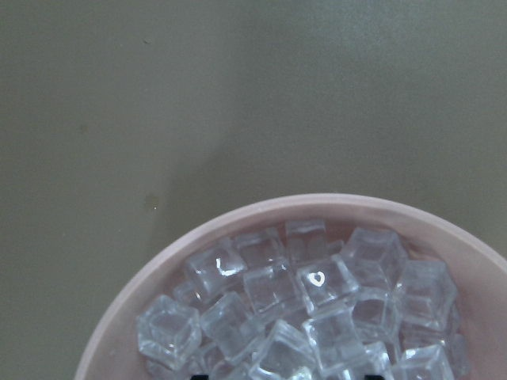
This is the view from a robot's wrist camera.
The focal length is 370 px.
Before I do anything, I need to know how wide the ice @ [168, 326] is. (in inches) 1.3 inches
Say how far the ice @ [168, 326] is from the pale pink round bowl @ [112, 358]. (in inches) 1.1 inches
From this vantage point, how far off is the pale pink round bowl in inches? 6.3 inches
